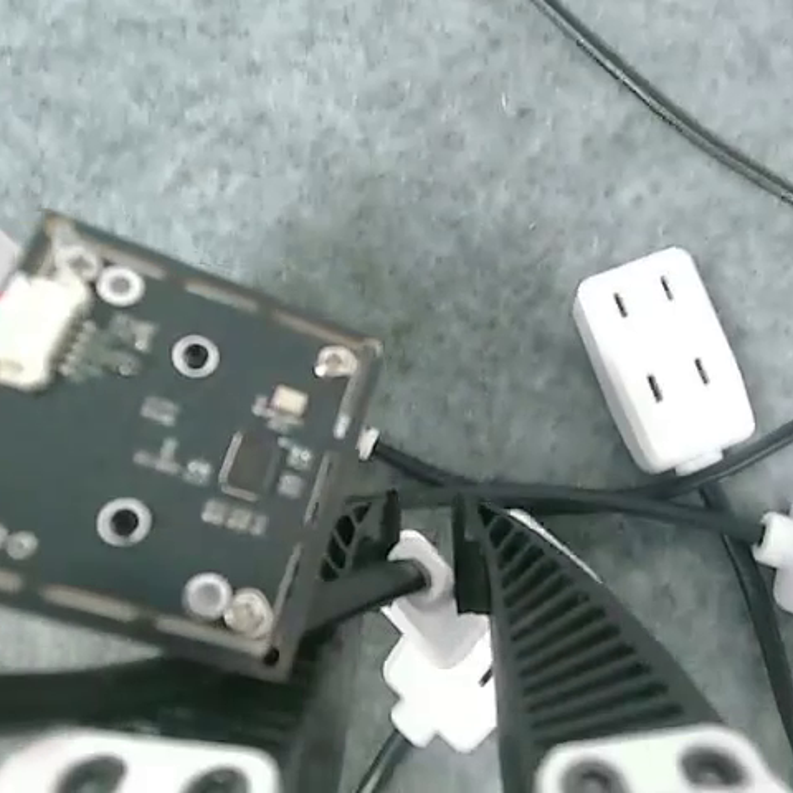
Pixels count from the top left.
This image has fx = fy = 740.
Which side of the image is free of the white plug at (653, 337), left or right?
Left
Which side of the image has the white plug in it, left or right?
Right
